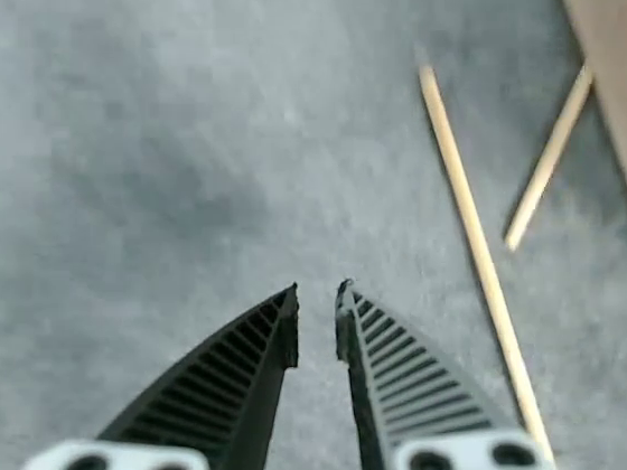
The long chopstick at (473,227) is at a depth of 18.1 centimeters.
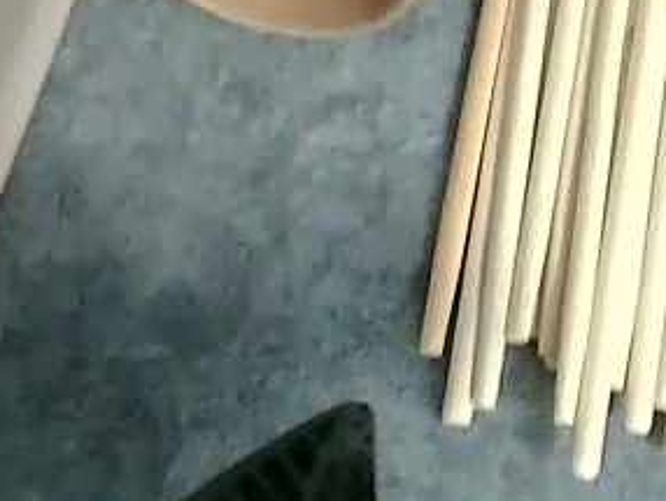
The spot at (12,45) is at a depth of 20.8 centimeters.
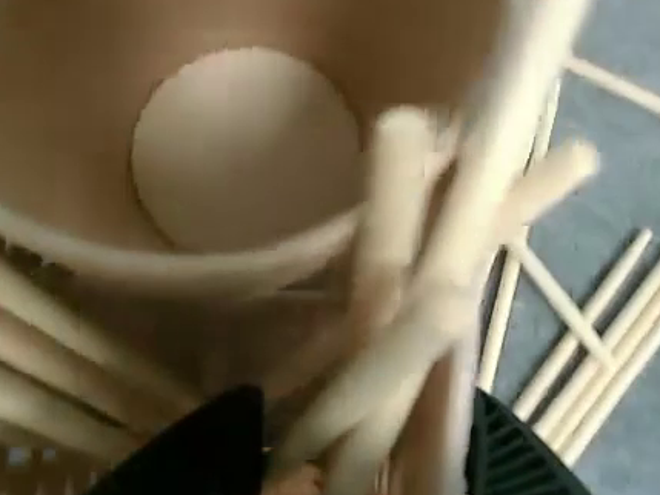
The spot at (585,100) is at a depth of 26.9 centimeters.
